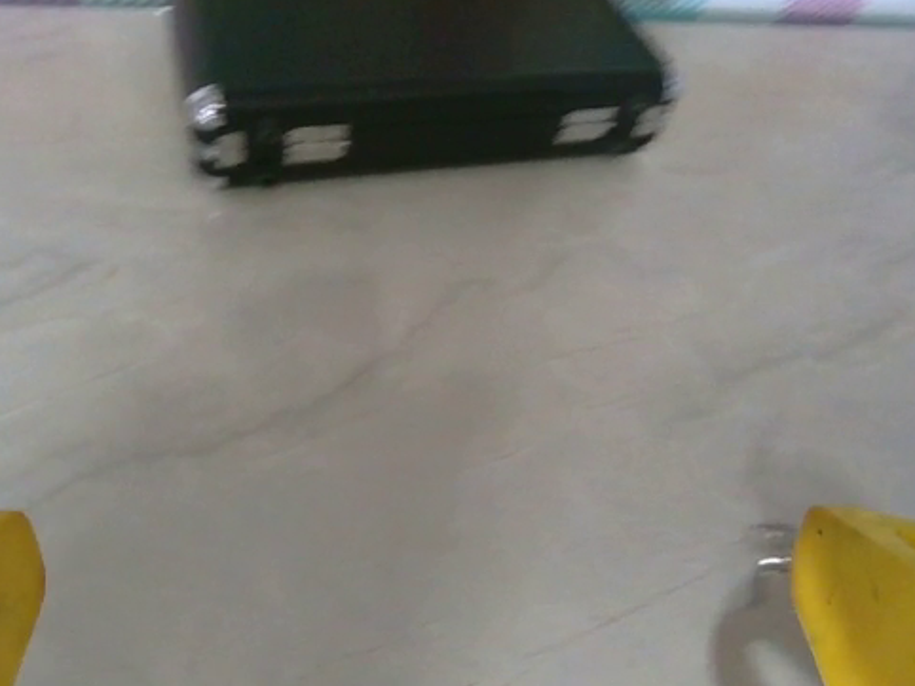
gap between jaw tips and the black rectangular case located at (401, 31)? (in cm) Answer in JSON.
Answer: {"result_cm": 38.8}
